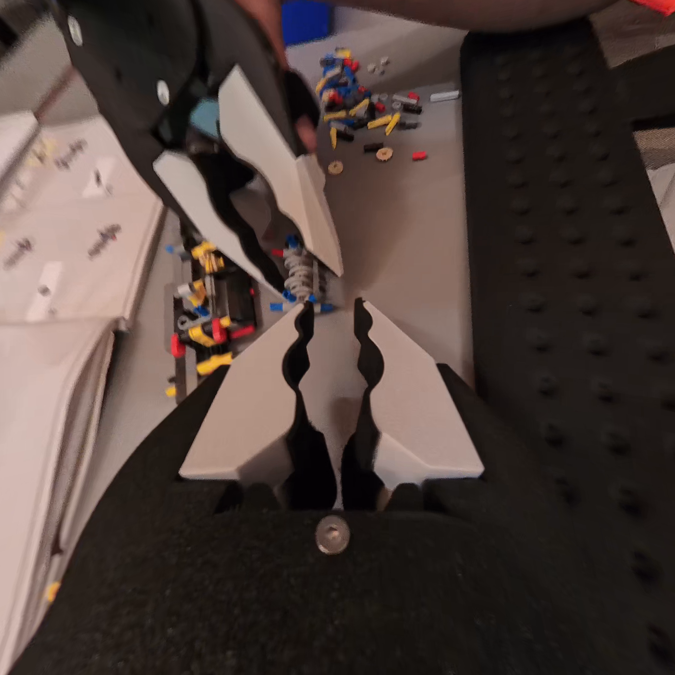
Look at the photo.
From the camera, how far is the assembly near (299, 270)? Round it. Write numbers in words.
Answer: Eighteen centimetres.
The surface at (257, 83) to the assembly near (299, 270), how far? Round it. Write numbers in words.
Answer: Nine centimetres.
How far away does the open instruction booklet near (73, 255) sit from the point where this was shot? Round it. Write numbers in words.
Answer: Twenty-four centimetres.
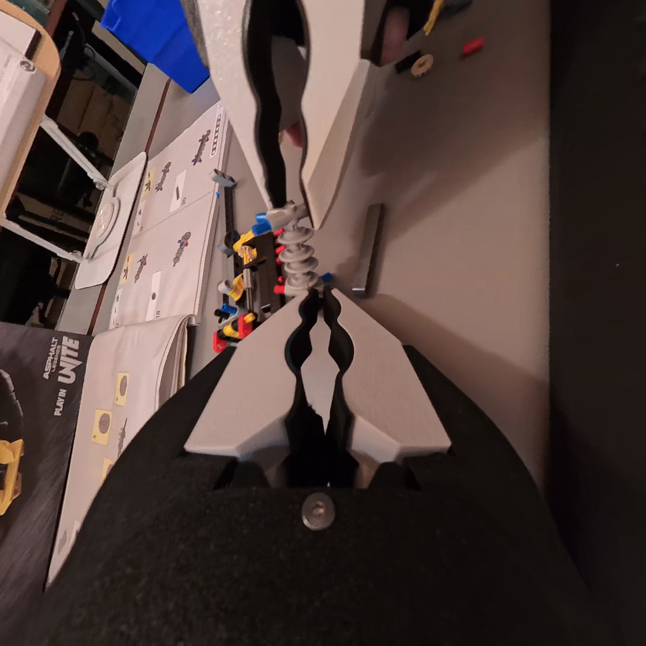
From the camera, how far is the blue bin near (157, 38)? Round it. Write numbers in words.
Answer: Thirty-two centimetres.
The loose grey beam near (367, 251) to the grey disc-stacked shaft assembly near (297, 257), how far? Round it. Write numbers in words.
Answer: Four centimetres.
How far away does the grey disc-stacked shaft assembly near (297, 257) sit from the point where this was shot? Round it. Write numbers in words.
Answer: Fourteen centimetres.
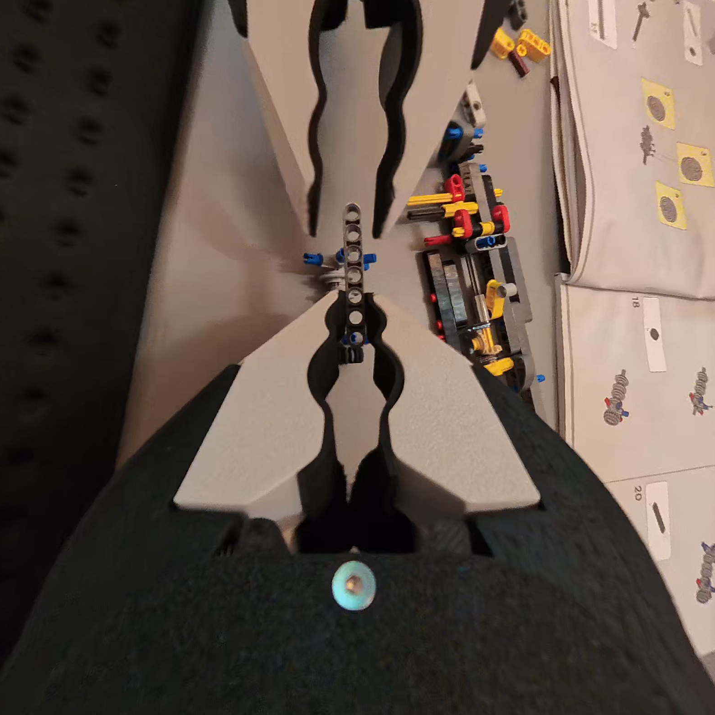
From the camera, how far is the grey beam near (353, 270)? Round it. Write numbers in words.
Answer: Fifteen centimetres.
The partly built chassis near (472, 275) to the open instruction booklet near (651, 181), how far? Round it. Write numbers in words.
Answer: Seventeen centimetres.
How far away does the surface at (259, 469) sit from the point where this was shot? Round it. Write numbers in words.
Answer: Seven centimetres.
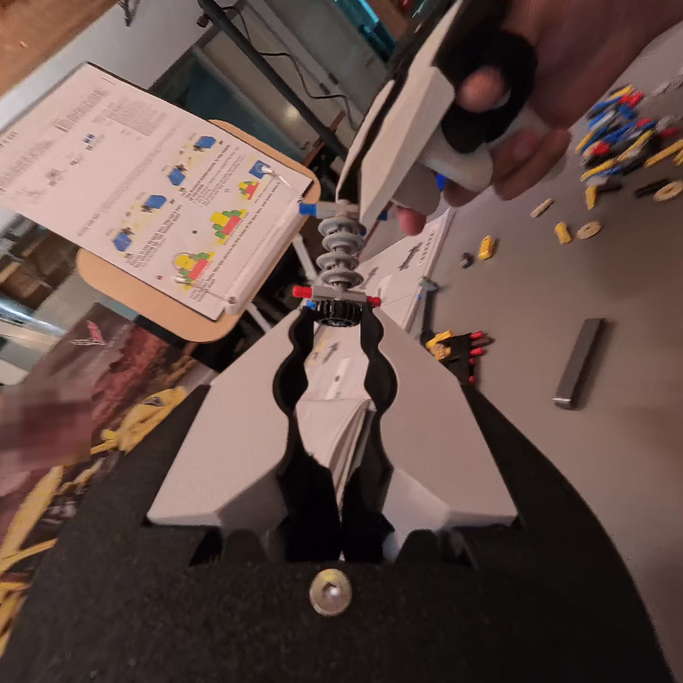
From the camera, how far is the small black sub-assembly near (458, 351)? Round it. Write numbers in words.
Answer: Twenty-six centimetres.
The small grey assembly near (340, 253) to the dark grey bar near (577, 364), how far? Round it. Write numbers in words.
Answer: Fourteen centimetres.
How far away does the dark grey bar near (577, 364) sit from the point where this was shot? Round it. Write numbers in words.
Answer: Eighteen centimetres.
